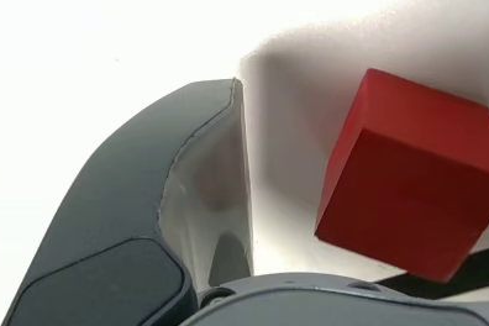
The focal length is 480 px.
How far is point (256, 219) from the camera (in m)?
0.20
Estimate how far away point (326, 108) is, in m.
0.17
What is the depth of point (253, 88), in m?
0.17
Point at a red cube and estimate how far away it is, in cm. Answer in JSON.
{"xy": [419, 177], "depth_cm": 12.3}
